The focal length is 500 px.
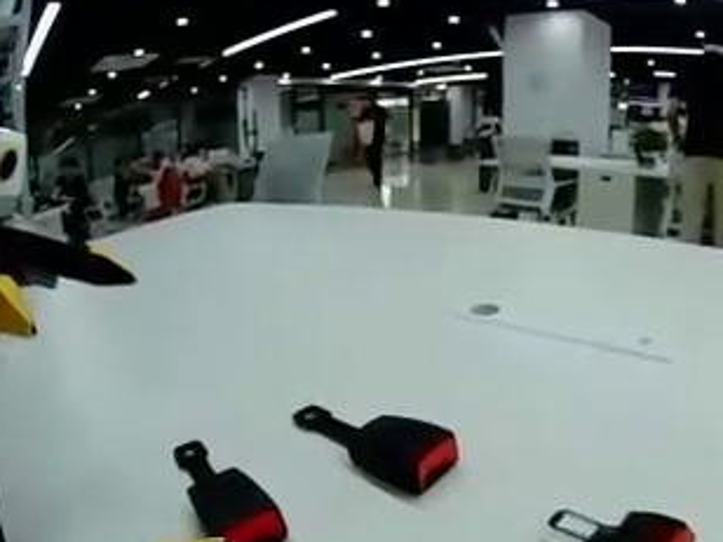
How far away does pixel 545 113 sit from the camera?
4984 millimetres

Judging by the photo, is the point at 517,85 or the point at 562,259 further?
the point at 517,85

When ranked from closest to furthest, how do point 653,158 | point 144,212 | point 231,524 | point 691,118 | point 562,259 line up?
point 231,524 < point 562,259 < point 691,118 < point 653,158 < point 144,212

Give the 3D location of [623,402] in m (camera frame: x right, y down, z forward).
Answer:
(0.236, 0.119, 0.395)

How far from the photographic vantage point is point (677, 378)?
0.419 meters

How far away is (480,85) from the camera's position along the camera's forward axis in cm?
591.2

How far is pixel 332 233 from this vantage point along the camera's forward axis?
4.164ft

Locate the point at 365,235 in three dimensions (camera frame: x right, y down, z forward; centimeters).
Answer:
(0.7, -8.5, 120.0)

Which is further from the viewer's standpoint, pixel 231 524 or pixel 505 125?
pixel 505 125

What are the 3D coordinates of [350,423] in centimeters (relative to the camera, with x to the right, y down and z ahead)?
(-1.2, 13.2, 42.4)

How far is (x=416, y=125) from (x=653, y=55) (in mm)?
3187

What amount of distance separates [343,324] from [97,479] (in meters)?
0.377

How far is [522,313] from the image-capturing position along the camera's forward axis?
64.1cm

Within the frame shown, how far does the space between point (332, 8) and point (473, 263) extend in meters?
5.574

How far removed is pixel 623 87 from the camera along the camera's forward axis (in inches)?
209.92

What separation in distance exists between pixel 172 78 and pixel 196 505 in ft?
24.621

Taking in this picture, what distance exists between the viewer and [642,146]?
286.4 cm

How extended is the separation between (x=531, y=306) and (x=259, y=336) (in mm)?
374

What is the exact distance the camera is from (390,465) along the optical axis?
0.324 meters

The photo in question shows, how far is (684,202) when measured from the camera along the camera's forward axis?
88.84 inches

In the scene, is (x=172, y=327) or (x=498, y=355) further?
(x=172, y=327)

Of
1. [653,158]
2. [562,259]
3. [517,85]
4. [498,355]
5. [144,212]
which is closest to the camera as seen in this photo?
[498,355]

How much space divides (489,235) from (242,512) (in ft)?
3.087
